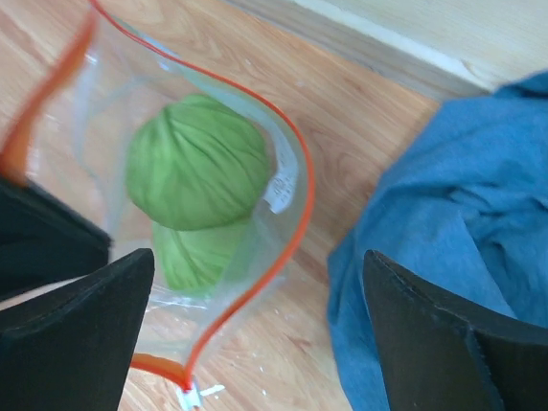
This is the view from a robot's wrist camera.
Give the depth of the spot at pixel [372, 62] relative to the camera. A rough figure will do.
39 centimetres.
What is the depth value of the spot at pixel [23, 201]? A rough figure will do.
14 centimetres.
Where along the depth axis is the spot at pixel [375, 259], counting from the camera? A rough figure will do.
13 centimetres.
For the spot at pixel [182, 399] and the spot at pixel [77, 271], how much farther from the camera is the first? A rough figure will do.
18 centimetres.
